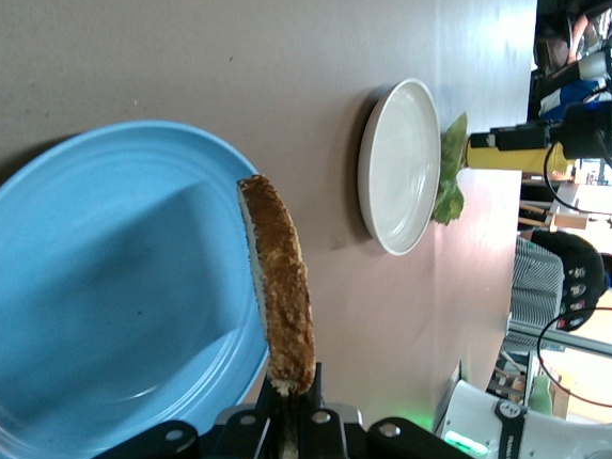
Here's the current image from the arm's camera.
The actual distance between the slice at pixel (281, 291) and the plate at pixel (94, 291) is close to thirteen centimetres.
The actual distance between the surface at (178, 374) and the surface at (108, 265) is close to nine centimetres.
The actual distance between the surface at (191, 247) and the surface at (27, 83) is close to twelve centimetres.
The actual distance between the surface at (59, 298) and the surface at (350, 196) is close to twenty-nine centimetres.
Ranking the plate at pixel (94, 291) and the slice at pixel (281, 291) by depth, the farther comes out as the plate.
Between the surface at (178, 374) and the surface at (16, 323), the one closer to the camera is the surface at (16, 323).
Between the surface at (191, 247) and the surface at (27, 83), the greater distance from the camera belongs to the surface at (191, 247).
